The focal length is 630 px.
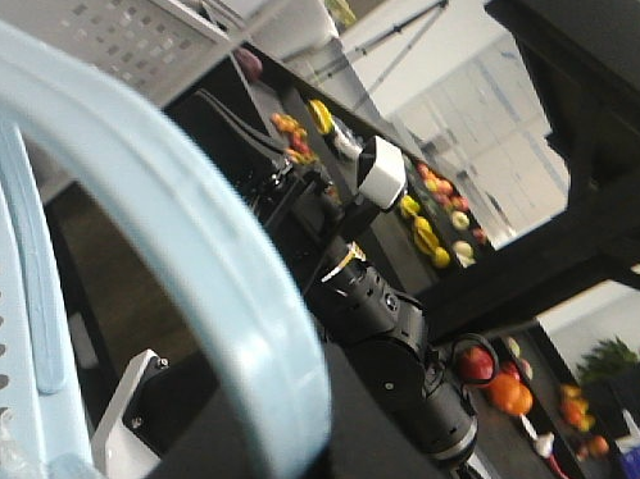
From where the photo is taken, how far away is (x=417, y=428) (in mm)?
397

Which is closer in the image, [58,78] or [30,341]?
[58,78]

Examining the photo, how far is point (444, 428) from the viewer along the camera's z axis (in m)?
0.403

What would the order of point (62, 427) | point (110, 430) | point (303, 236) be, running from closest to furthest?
point (62, 427) → point (303, 236) → point (110, 430)

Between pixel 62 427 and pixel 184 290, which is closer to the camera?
pixel 184 290

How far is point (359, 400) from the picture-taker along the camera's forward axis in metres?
0.089

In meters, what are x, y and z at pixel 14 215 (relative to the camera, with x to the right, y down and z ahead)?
(-0.136, -0.011, 0.276)

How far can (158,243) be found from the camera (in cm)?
7.5

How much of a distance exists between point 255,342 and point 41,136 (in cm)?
4.0

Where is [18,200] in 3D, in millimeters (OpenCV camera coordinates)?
(-131, -17, 268)

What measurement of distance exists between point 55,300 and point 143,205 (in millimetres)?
218

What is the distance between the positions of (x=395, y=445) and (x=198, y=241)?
0.035m

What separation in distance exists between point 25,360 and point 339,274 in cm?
19.6

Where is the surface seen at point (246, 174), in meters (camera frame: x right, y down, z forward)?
(-0.045, -0.040, 0.388)

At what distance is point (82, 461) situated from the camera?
24.6 centimetres

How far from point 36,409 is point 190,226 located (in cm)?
21.7

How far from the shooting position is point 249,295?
7.7 centimetres

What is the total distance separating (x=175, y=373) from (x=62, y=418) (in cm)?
26.8

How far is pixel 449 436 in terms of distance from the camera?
0.406 meters

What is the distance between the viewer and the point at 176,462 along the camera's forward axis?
7.2cm

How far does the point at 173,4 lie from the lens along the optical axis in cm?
101.7

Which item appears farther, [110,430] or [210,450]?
[110,430]

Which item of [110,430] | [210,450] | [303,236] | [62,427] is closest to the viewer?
[210,450]
